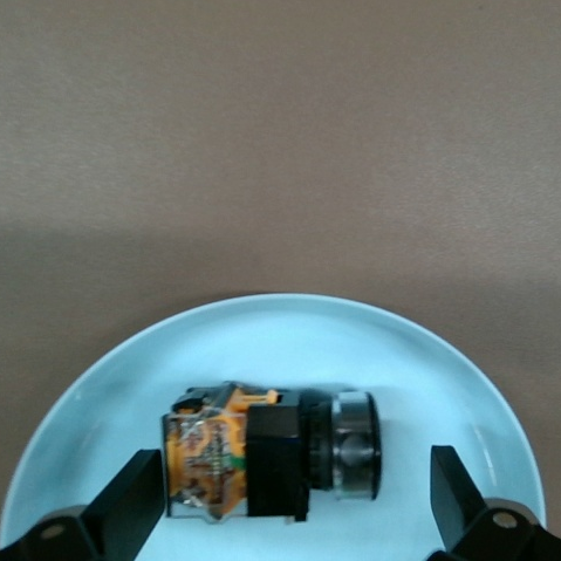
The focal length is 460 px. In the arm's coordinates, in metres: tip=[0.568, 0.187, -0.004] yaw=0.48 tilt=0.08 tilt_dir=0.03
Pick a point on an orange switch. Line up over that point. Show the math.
Orange switch: at (268, 456)
Spot straight below the gripper: (299, 456)
Error right in the picture ~ -0.010 m
Error up in the picture ~ 0.014 m
Picture right, in the arm's axes = (cos(yaw), sin(yaw)) = (cos(0.48), sin(0.48)) = (0.887, 0.462)
Picture up, in the arm's axes = (-sin(yaw), cos(yaw)) = (-0.462, 0.887)
Move = error right * picture right + error up * picture up = -0.010 * (0.887, 0.462) + 0.014 * (-0.462, 0.887) = (-0.015, 0.008) m
Goal = tip + move = (0.568, 0.187) + (-0.015, 0.008) = (0.553, 0.195) m
Distance to move = sqrt((-0.015)**2 + 0.008**2) = 0.017 m
Lined up before the move (within 0.02 m)? 0.017 < 0.02, so yes
